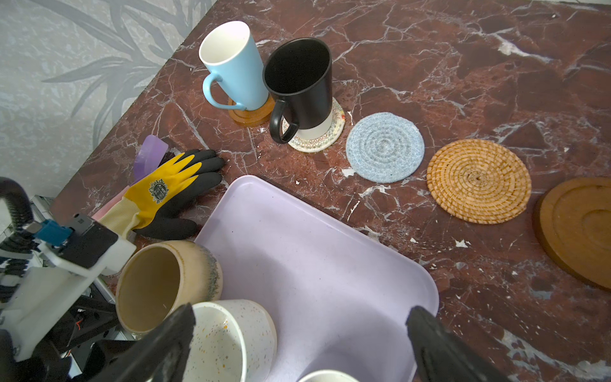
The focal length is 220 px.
In the real world, how wide is the black mug at pixel (x=298, y=78)?
77mm.
How much is the width of the round grey-blue woven coaster at pixel (x=385, y=145)?
105mm.
Range to the black mug at pixel (x=298, y=78)?
321mm.
Estimate depth: the round grey-blue woven coaster at pixel (x=385, y=145).
310mm.
Which object, the amber coaster at pixel (x=249, y=118) or the golden-tan rattan coaster at pixel (x=478, y=178), has more distance to the camera?
The amber coaster.
